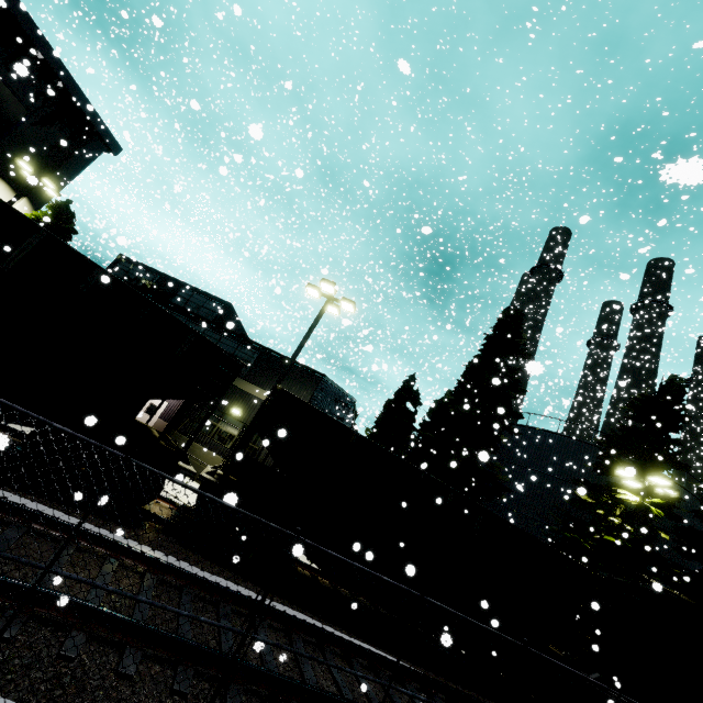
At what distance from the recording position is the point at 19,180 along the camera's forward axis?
21.3 meters

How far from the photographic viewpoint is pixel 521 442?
1030 inches

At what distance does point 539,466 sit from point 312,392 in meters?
17.3

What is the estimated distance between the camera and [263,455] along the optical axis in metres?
17.7

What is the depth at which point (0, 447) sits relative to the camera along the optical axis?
2.88m

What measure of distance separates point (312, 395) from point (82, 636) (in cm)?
1524

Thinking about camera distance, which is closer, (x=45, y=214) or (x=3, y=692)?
(x=3, y=692)

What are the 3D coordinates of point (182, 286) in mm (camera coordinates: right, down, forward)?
(-12539, -4861, 26141)

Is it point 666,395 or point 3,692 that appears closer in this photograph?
point 3,692

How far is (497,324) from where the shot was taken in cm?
2561

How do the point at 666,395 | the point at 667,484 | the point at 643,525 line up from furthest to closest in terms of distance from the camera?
the point at 666,395 > the point at 643,525 > the point at 667,484

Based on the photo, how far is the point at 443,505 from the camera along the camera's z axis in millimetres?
10516

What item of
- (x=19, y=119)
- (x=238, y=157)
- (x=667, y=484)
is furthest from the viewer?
(x=19, y=119)

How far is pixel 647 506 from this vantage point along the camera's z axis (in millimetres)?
16812

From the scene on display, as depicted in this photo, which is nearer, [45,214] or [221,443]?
[221,443]

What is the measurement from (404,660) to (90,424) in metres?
9.48

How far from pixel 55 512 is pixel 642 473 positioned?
2216cm

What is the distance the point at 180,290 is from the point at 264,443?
22.3 meters

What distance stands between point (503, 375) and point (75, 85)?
3222cm

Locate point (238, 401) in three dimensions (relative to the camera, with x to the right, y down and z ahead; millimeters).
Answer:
(-6081, 2699, 18984)

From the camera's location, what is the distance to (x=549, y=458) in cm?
2453

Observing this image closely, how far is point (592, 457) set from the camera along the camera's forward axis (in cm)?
2362

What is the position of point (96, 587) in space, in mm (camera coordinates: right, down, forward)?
(-2313, 2134, 3184)
